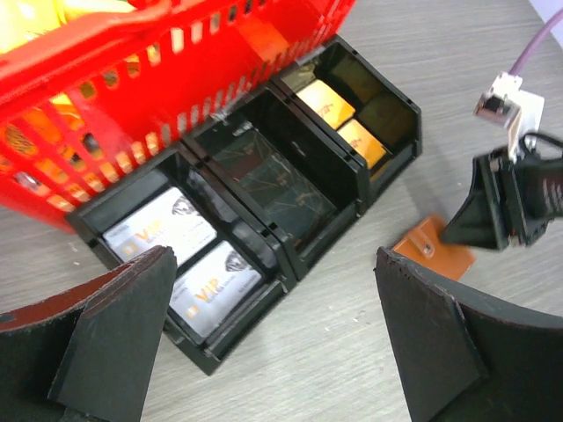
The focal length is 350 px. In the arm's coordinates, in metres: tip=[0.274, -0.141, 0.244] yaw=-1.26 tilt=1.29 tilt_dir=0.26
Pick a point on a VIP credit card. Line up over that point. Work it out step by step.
VIP credit card: at (212, 287)
Where the gripper would land: (236, 311)
Offset right in the picture ≈ -0.023 m
Offset up in the picture ≈ 0.029 m
Picture right, in the arm's axes = (cos(yaw), sin(yaw)) = (cos(-1.26), sin(-1.26)) = (0.306, -0.952)
Picture up, in the arm's axes = (-sin(yaw), cos(yaw)) = (0.952, 0.306)
Move = offset right * picture right + offset up * picture up = -0.023 * (0.306, -0.952) + 0.029 * (0.952, 0.306) = (0.021, 0.031) m
Target = tip + move = (0.274, -0.141) + (0.021, 0.031) = (0.295, -0.110) m
Length of the move = sqrt(0.021^2 + 0.031^2) = 0.037 m
Already lined up (within 0.02 m)? 0.037 >= 0.02, so no
